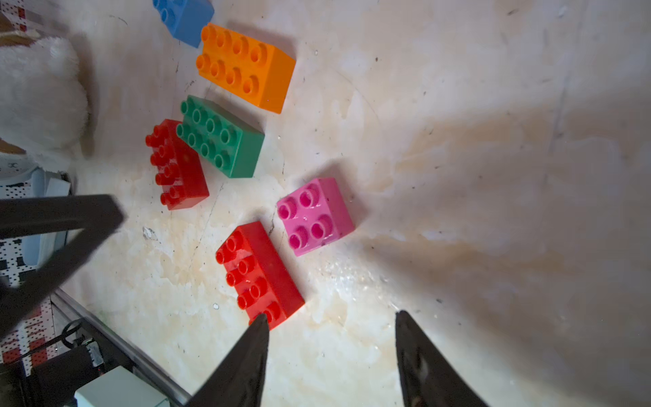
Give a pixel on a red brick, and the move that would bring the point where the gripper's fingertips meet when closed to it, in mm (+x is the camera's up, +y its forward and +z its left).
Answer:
(259, 275), offset (5, 55, 45)

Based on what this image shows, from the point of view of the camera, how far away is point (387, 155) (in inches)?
4.74

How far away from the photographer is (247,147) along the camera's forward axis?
0.501 ft

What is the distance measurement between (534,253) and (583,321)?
28mm

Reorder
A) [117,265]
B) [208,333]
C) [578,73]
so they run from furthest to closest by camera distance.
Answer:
[117,265] → [208,333] → [578,73]

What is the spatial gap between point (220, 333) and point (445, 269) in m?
0.20

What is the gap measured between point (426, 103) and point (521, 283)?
0.09m

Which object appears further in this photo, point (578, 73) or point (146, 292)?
point (146, 292)

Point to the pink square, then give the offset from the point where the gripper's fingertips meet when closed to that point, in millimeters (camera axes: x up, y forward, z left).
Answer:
(315, 215), offset (43, 26, 7)

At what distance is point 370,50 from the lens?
120 mm

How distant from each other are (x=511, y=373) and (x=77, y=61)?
0.49m

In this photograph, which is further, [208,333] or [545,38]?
[208,333]

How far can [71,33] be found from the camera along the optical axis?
0.32 meters

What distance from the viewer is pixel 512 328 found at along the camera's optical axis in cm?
10.0

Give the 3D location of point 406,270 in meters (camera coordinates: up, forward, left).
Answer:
(-0.034, 0.121, -0.042)

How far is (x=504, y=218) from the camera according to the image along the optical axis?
0.323ft

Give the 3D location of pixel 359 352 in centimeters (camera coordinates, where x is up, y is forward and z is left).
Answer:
(-8.6, 13.9, -2.0)

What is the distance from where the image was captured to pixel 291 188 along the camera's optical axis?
0.15m

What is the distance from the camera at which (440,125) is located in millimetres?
107
